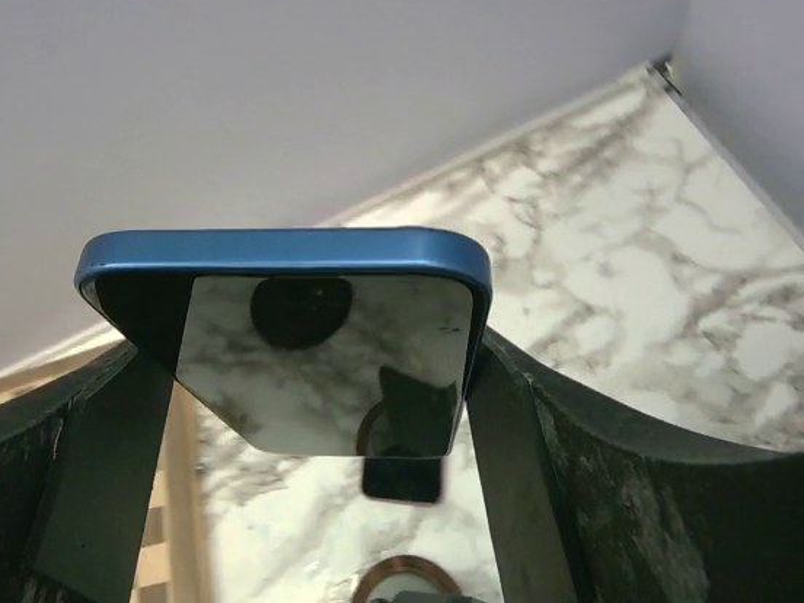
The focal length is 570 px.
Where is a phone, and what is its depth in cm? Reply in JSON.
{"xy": [294, 329], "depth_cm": 10.3}
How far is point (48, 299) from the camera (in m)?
0.58
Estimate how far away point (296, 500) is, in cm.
50.3
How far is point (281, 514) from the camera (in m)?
0.50
